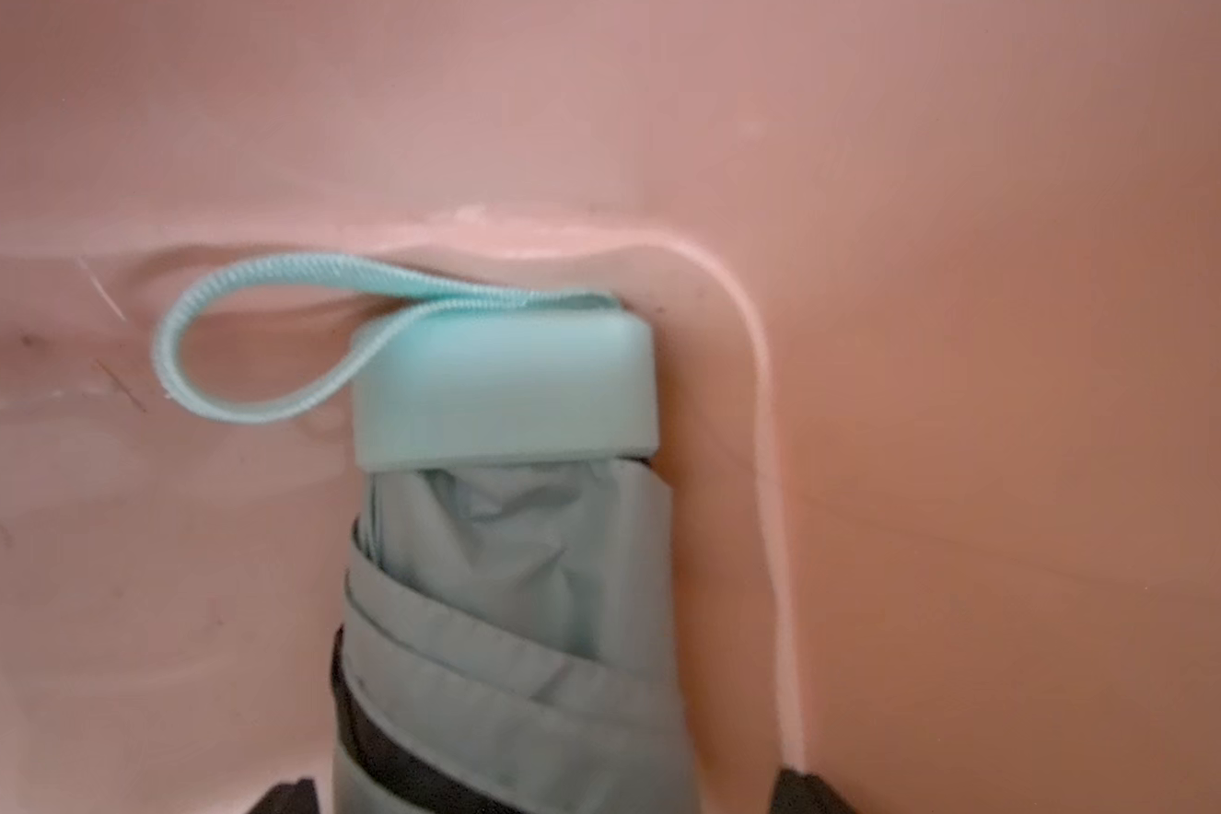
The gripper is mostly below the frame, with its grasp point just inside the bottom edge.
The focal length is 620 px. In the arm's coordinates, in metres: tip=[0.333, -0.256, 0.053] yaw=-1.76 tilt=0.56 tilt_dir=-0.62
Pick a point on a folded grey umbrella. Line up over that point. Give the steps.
Folded grey umbrella: at (517, 652)
Where the gripper would land: (545, 802)
Offset right in the image ≈ -0.005 m
Offset up in the image ≈ 0.022 m
Image right, in the arm's axes = (cos(yaw), sin(yaw)) = (cos(-1.76), sin(-1.76)) = (-0.188, -0.982)
Image up, in the arm's axes = (-sin(yaw), cos(yaw)) = (0.982, -0.188)
Move = offset right * image right + offset up * image up = -0.005 * (-0.188, -0.982) + 0.022 * (0.982, -0.188) = (0.023, 0.001) m
Goal = tip + move = (0.333, -0.256) + (0.023, 0.001) = (0.356, -0.255) m
Length of the move = sqrt(0.023^2 + 0.001^2) = 0.023 m
Lined up to begin with (within 0.02 m)? 0.023 >= 0.02, so no
